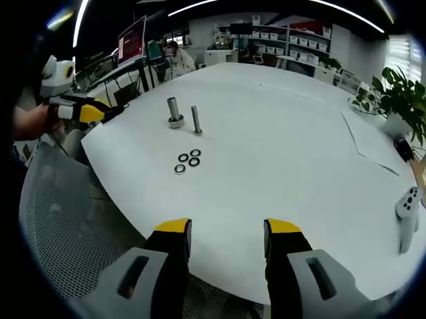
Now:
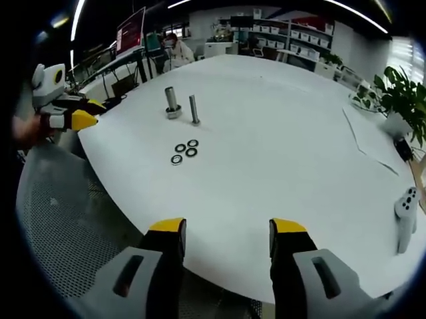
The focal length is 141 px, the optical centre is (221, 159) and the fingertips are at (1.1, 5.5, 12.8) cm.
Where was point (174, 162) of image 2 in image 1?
[177, 171]
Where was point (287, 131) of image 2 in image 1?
[287, 138]
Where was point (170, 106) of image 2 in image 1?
[173, 116]
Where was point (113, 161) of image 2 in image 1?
[117, 168]
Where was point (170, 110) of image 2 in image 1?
[172, 120]
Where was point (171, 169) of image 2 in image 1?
[174, 178]
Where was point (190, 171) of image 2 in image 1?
[192, 180]
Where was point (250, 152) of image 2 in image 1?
[251, 160]
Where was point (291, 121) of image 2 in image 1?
[291, 129]
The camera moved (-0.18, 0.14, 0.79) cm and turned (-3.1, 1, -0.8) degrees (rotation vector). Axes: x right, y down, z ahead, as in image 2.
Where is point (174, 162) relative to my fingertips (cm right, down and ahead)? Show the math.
Match in image 1: (177, 171)
Lens distortion: small
Corrected for the turn = (177, 171) rotated by (3.1, -1, 0.8) degrees = (174, 163)
Shift in y = 163 - 162 = 1 px, too small to triangulate
Depth ≈ 20.7 cm
Right of the camera ≈ -7.2 cm
Down from the camera ≈ 0.5 cm
From the fingertips = (right, down, depth) - fingertips = (-7.2, 0.5, 20.7) - (1.1, 5.5, 12.8) = (-8.3, -5.0, 7.9) cm
Between the fingers? no
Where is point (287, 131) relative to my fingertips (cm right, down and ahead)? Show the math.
Match in image 1: (287, 138)
Lens distortion: small
Corrected for the turn = (287, 138) rotated by (3.1, -1, 0.8) degrees = (285, 131)
Shift in x = 285 - 287 = -2 px, too small to triangulate
Depth ≈ 25.0 cm
Right of the camera ≈ 12.7 cm
Down from the camera ≈ -5.4 cm
From the fingertips = (right, down, depth) - fingertips = (12.7, -5.4, 25.0) - (1.1, 5.5, 12.8) = (11.6, -10.9, 12.2) cm
Between the fingers? no
